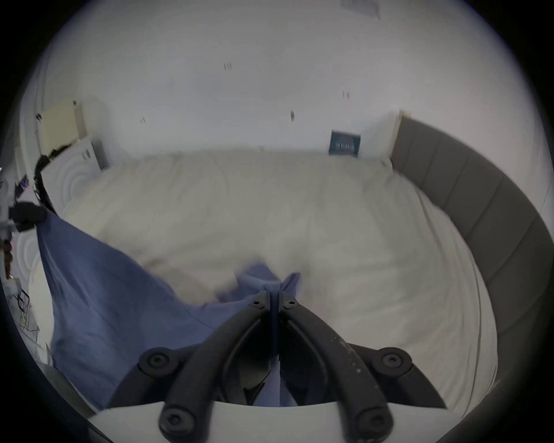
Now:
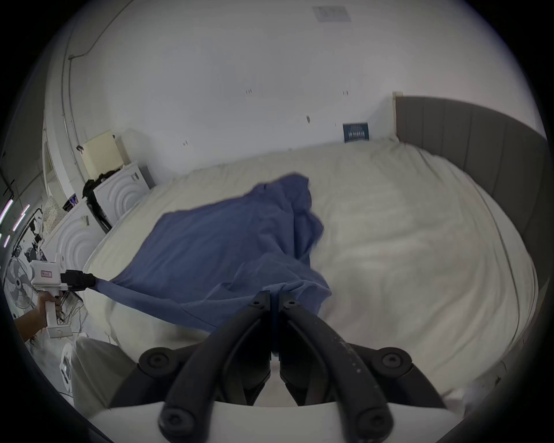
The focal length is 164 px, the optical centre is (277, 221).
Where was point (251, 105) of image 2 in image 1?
[227, 86]
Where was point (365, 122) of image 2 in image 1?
[359, 135]
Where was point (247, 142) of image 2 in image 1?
[212, 131]
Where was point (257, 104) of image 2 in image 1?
[234, 87]
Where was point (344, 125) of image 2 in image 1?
[333, 133]
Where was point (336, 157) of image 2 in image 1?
[318, 180]
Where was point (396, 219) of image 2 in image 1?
[385, 321]
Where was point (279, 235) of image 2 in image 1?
hidden
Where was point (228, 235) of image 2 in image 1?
[155, 315]
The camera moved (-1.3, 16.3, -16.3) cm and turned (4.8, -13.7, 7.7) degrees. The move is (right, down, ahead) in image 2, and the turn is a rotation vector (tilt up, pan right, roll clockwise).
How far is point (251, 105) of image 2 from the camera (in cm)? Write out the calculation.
Same point in image 1: (227, 86)
Lens distortion: too large to triangulate
Estimated depth ≈ 90.8 cm
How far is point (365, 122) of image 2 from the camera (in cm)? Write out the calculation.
Same point in image 1: (359, 135)
Lens distortion: too large to triangulate
Estimated depth ≈ 85.8 cm
